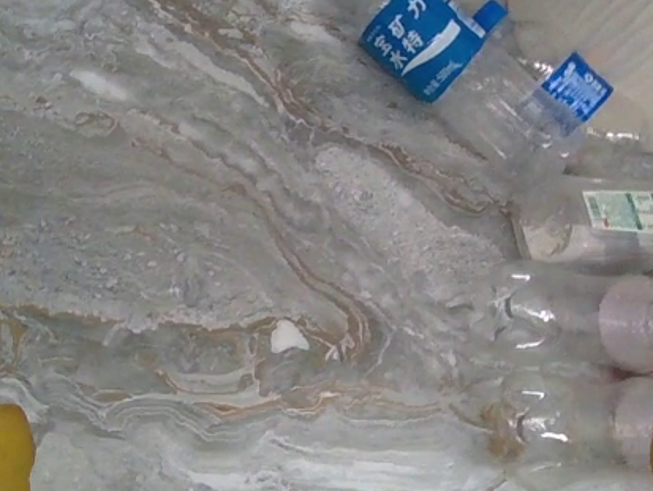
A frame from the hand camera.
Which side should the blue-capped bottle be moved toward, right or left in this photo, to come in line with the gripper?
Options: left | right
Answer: left
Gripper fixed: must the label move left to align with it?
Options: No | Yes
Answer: Yes
